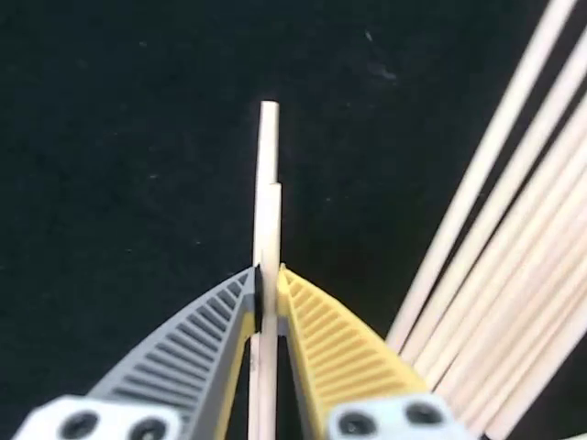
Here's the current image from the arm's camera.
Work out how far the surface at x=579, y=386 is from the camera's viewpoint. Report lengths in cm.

14.0 cm

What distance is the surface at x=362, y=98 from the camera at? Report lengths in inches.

4.7 in

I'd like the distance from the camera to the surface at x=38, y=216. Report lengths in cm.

13.0 cm

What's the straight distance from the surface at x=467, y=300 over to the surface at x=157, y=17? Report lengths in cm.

12.3 cm

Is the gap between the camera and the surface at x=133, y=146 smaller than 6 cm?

no

